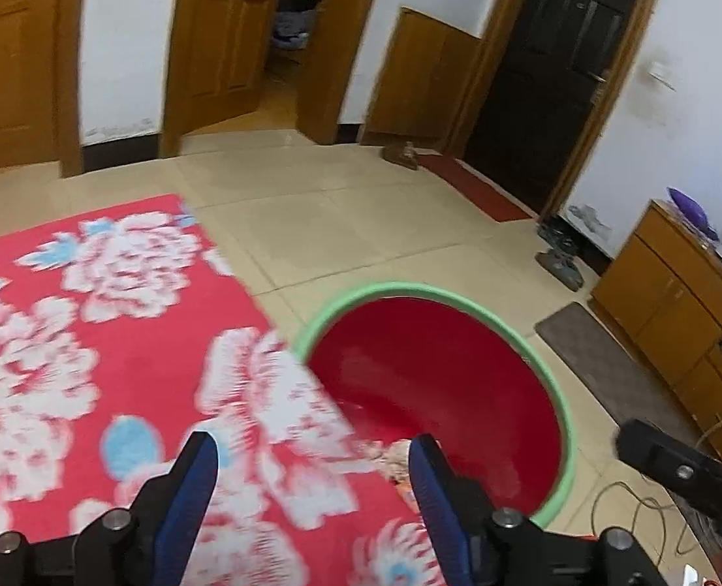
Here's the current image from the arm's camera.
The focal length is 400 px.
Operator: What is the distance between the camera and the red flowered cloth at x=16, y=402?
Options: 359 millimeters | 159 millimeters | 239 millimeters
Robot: 159 millimeters
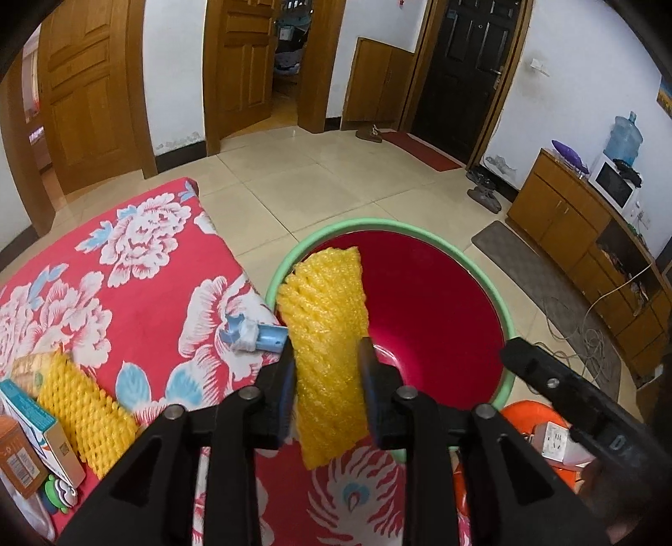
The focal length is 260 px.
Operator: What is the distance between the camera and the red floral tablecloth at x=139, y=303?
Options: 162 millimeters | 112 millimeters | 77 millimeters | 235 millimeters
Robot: 162 millimeters
